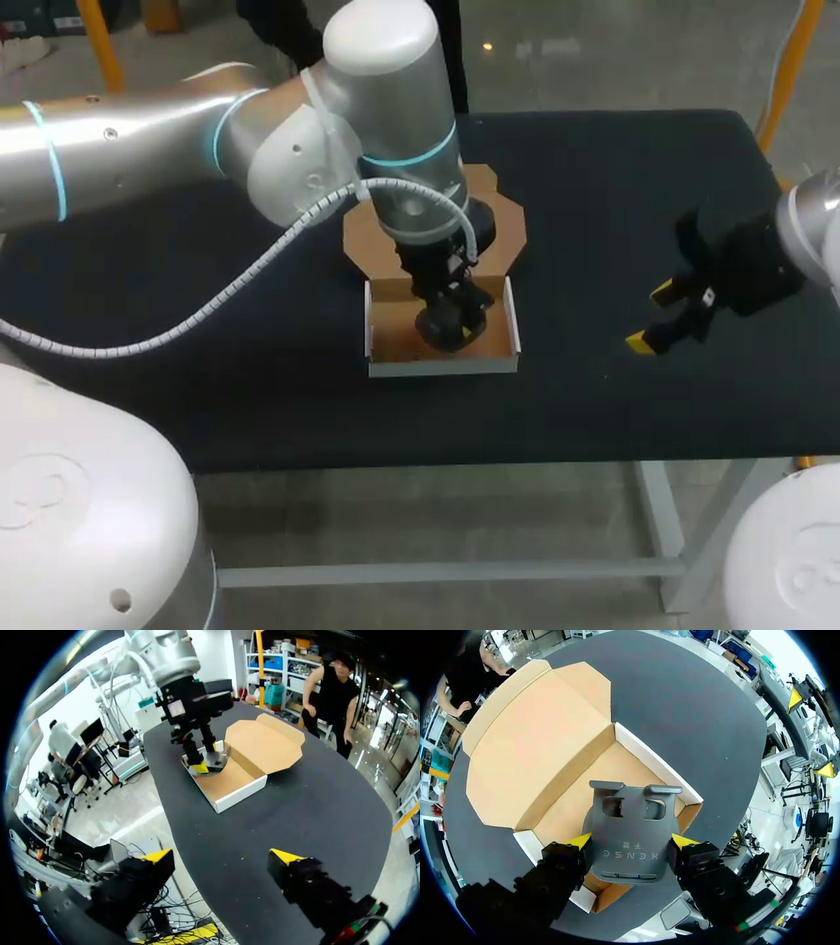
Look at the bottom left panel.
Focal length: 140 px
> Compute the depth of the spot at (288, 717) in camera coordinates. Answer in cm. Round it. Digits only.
206
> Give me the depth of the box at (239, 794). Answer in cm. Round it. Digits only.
30
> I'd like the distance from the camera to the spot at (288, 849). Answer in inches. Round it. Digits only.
10
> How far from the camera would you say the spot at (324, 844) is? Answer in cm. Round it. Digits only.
23
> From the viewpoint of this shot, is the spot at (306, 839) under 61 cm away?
Yes.
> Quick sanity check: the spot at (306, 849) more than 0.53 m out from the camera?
No.
